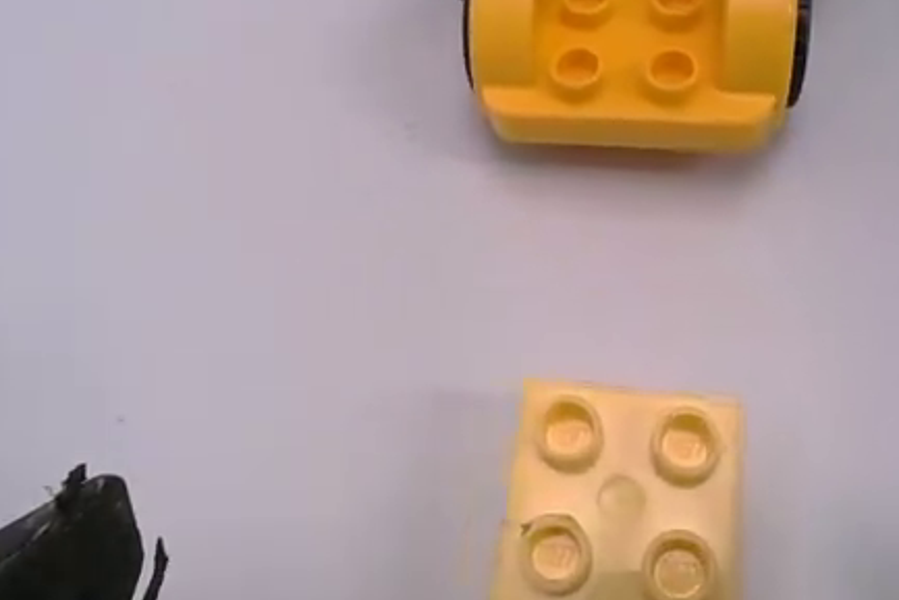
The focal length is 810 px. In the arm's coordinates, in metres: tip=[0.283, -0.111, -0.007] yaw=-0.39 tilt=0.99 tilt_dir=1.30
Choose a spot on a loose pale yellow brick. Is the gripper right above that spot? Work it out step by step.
Loose pale yellow brick: at (615, 596)
Spot straight below the gripper: (548, 541)
Error right in the picture: about 0.008 m
Error up in the picture: about -0.006 m
Picture right, in the arm's axes = (cos(yaw), sin(yaw)) = (cos(-0.39), sin(-0.39)) = (0.925, -0.380)
Picture up, in the arm's axes = (-sin(yaw), cos(yaw)) = (0.380, 0.925)
Move = error right * picture right + error up * picture up = 0.008 * (0.925, -0.380) + (-0.006) * (0.380, 0.925) = (0.005, -0.009) m
New position = tip + move = (0.283, -0.111) + (0.005, -0.009) = (0.288, -0.120) m
Distance to move = sqrt(0.005^2 + (-0.009)^2) = 0.010 m
Lined up (within 0.02 m)? 0.010 < 0.02, so yes
